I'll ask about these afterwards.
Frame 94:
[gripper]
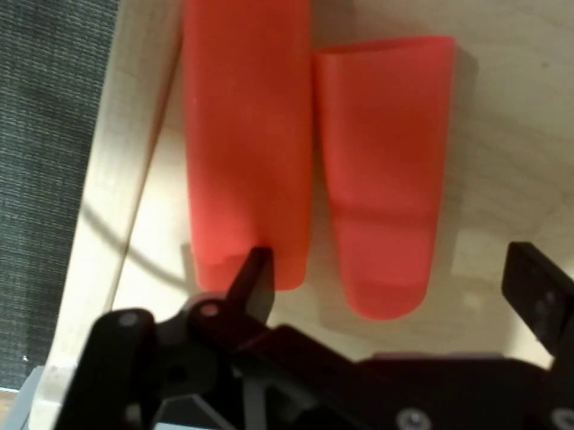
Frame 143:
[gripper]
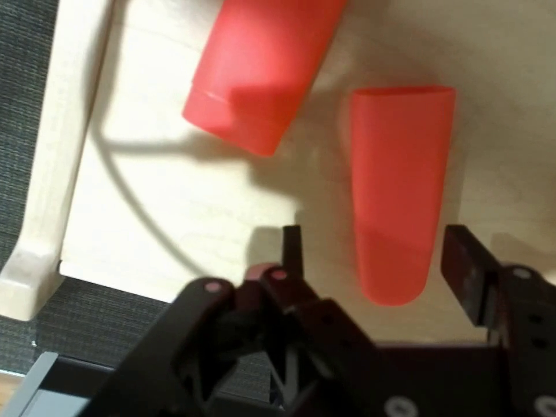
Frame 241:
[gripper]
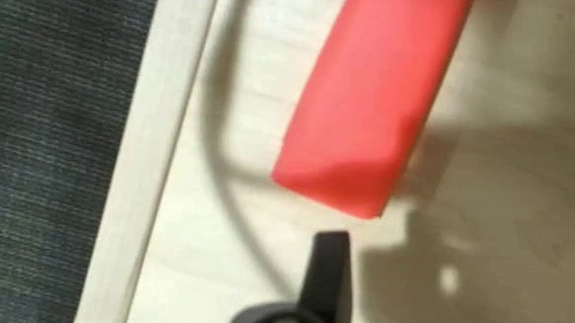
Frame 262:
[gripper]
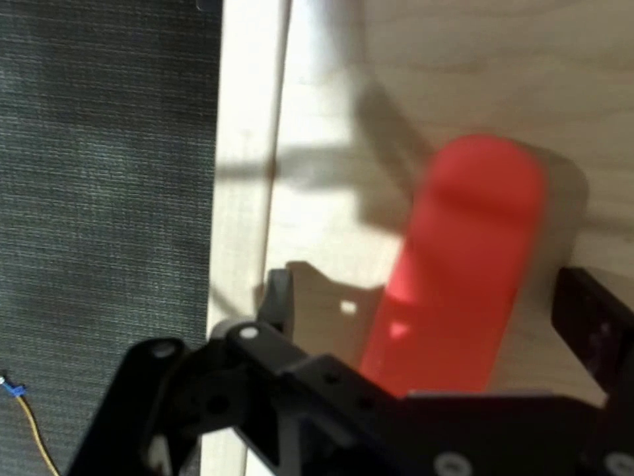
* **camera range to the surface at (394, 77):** 142mm
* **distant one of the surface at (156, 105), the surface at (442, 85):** the surface at (156, 105)
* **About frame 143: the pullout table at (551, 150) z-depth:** 193mm
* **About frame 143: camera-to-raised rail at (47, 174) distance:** 199mm
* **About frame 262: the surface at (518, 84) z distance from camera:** 139mm
